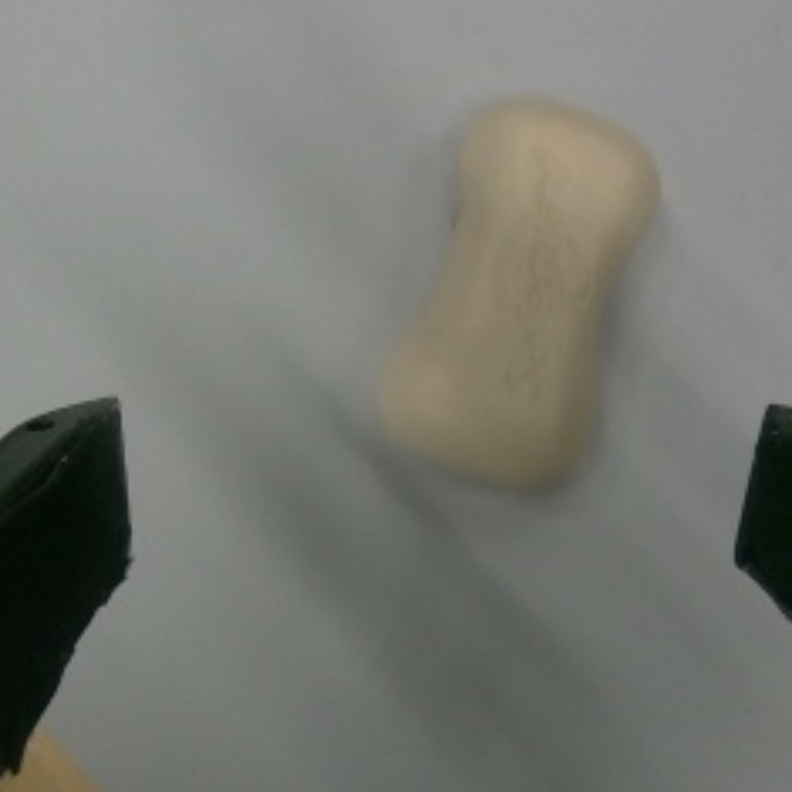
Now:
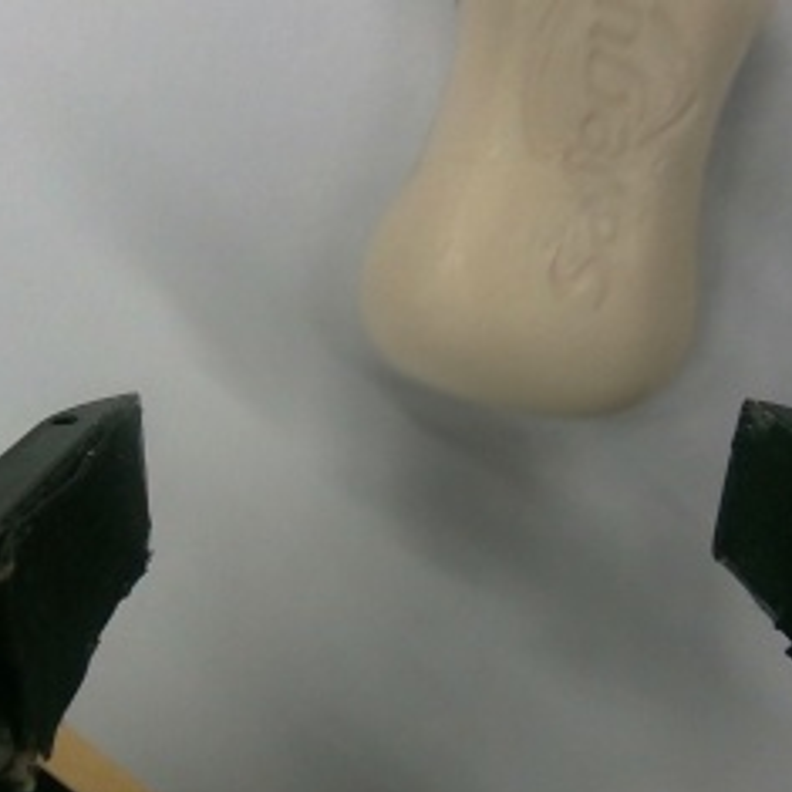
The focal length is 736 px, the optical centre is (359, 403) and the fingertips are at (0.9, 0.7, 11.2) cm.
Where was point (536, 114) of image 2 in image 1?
[500, 284]
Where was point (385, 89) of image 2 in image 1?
[396, 270]
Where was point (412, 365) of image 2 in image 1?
[408, 433]
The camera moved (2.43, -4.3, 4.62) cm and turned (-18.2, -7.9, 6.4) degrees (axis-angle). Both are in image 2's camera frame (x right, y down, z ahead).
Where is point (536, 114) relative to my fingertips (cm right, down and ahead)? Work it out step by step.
Same point in image 1: (500, 284)
Lens distortion: small
With the camera's turn undone = (500, 284) rotated by (18.2, 7.9, -6.4) degrees = (602, -13)
Shift in y = -13 - 114 = -127 px
Pixels from centre = -13 - 403 = -416 px
Depth = (focal length × move down - pixels from centre × move ahead) / shift = (736 × (-4.3) - (-416) × 4.62) / (-127) = (-3164.8 - (-1921.92)) / (-127) = -1242.88 / (-127) = 9.8 cm
Right of the camera = (x - centre x) × depth / focal length = (536 - 359) × 9.8 / 736 = 2.4 cm
Down from the camera = (y - centre y) × depth / focal length = (114 - 403) × 9.8 / 736 = -3.8 cm
Offset = (right, down, depth) - fingertips = (2.4, -3.8, 9.8) - (0.9, 0.7, 11.2) = (1.5, -4.5, -1.4) cm
Between the fingers? no
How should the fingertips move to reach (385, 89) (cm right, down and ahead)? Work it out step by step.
Same point in image 1: (396, 270)
Lens distortion: small
With the camera's turn undone = (396, 270) rotated by (18.2, 7.9, -6.4) degrees = (479, -10)
Shift in y = -10 - 89 = -99 px
Pixels from centre = -10 - 403 = -413 px
Depth = (focal length × move down - pixels from centre × move ahead) / shift = (736 × (-4.3) - (-413) × 4.62) / (-99) = (-3164.8 - (-1908.06)) / (-99) = -1256.74 / (-99) = 12.7 cm
Right of the camera = (x - centre x) × depth / focal length = (385 - 359) × 12.7 / 736 = 0.4 cm
Down from the camera = (y - centre y) × depth / focal length = (89 - 403) × 12.7 / 736 = -5.4 cm
Offset = (right, down, depth) - fingertips = (0.4, -5.4, 12.7) - (0.9, 0.7, 11.2) = (-0.5, -6.1, 1.5) cm
Between the fingers? no
